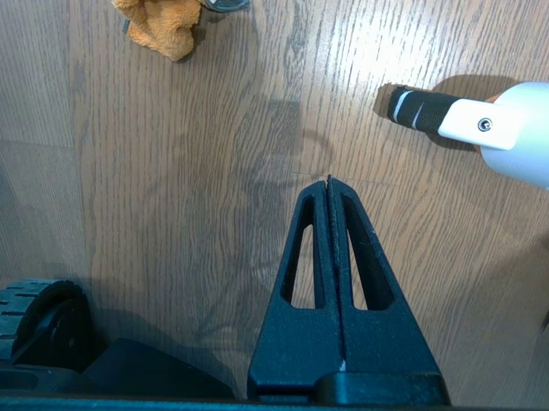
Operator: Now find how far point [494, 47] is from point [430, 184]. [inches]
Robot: 6.0 in
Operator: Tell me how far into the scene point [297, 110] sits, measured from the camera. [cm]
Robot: 39.3 cm
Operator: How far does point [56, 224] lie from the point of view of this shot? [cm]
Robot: 47.2 cm
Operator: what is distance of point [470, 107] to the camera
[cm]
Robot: 27.0 cm
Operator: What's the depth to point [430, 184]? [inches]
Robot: 16.2 in
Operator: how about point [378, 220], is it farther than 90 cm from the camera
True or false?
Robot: False
